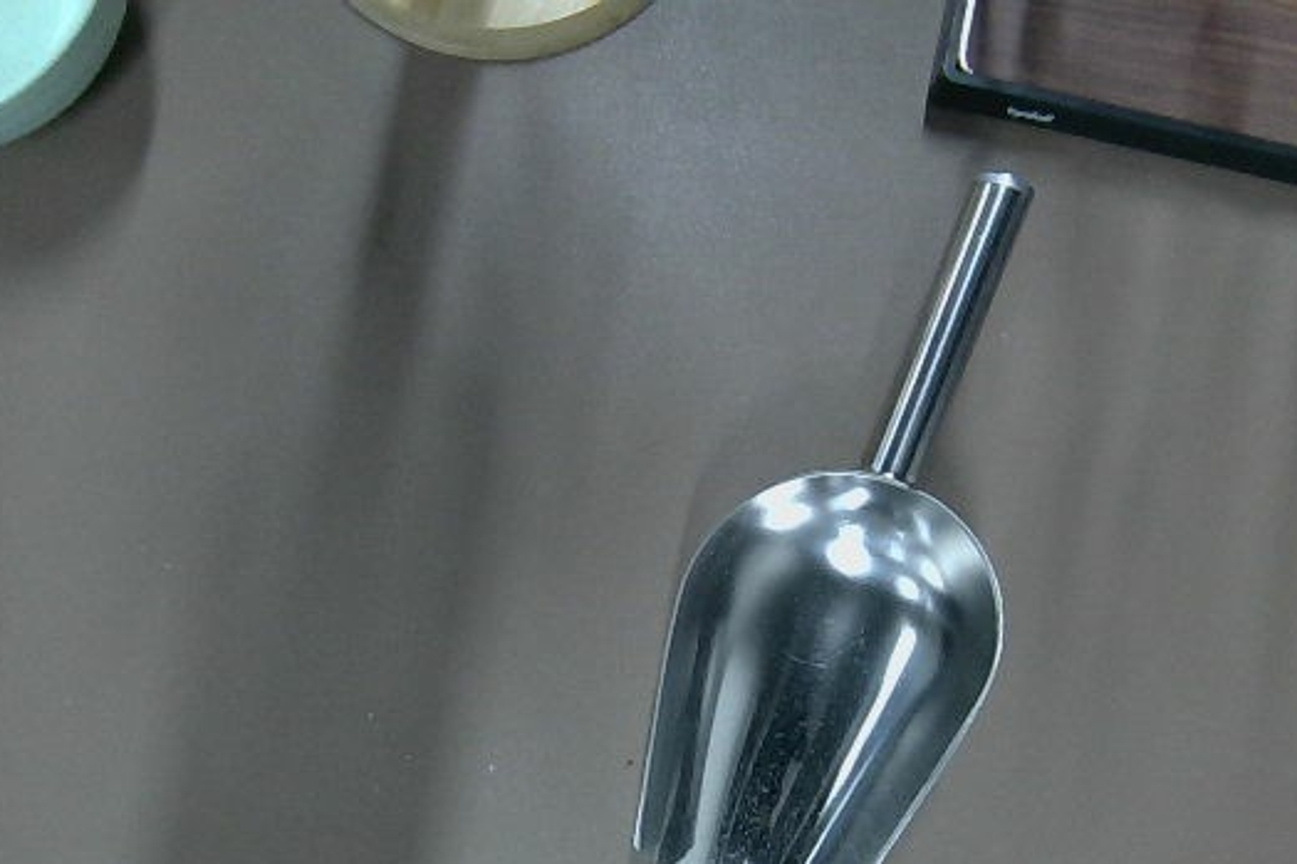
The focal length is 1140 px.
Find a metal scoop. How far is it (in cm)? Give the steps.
Pixel: (832, 649)
Endpoints: (765, 492), (1000, 609)
Size in the image = √((1000 - 765)² + (609 - 492)²) = 263 px
Real size ≈ 7.8 cm
Distance from the camera = focal length · real size / size in the image = 1140 · 7.8 / 263 = 33.8 cm
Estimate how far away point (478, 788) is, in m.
0.378
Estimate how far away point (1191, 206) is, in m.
0.391
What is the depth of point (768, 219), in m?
0.388
